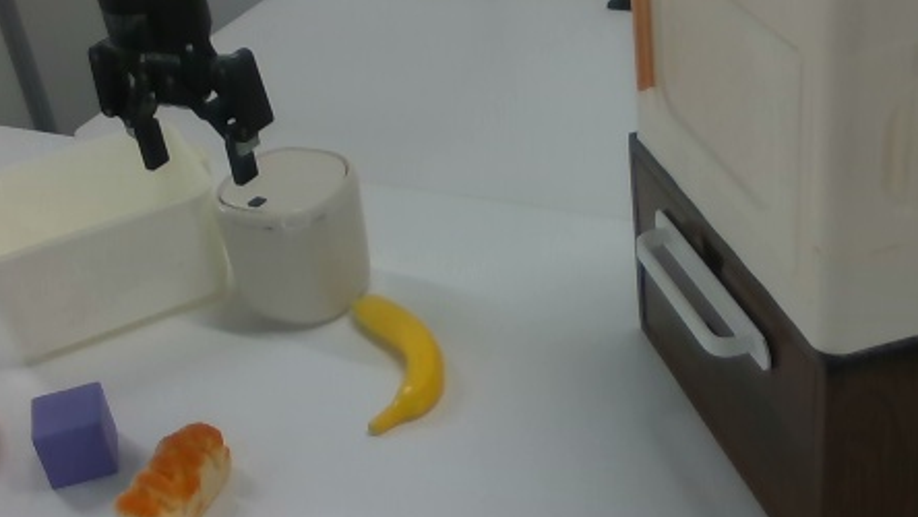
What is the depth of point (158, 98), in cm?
94.2
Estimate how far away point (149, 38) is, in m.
0.882
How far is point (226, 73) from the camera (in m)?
0.889
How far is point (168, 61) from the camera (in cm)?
91.5
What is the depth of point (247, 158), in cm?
93.4
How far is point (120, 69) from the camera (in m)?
0.957
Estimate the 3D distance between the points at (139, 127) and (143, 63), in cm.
6.5
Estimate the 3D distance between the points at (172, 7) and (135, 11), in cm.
2.6
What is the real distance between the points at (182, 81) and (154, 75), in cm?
3.0
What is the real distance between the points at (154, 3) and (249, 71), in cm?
8.1
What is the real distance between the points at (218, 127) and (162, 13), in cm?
9.3
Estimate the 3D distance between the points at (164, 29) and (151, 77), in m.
0.056
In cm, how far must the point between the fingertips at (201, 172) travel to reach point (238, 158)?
5.5
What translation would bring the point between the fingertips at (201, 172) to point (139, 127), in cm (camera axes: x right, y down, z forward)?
-4.8, -3.5, 0.0
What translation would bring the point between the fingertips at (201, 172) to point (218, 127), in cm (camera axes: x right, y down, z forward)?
2.3, -2.9, -5.5
